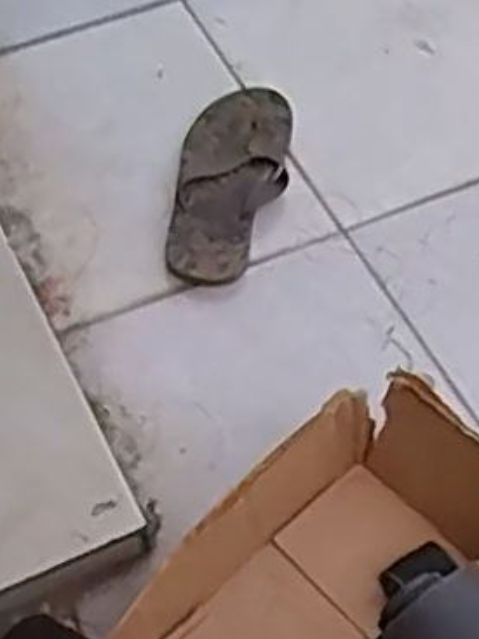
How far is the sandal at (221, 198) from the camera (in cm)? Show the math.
Opposite edges: (248, 88), (214, 286)
Physical span ≈ 20.6 cm
Span in the image = sqrt((248 - 214)^2 + (286 - 88)^2) = 201 px
Focal length ≈ 1040 px
Depth = focal length * physical span / span in the image = 1040 * 20.6 / 201 = 106.6 cm
